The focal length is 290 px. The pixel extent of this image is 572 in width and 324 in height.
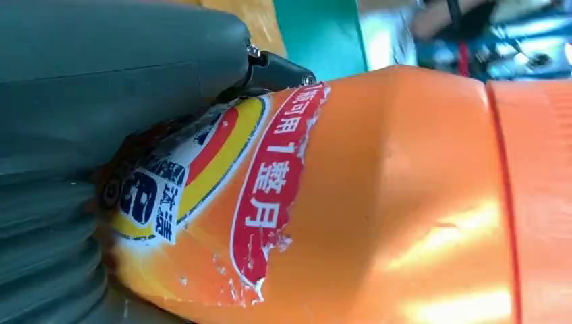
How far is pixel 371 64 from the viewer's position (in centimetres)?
73.4

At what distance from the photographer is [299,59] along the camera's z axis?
49.0 cm
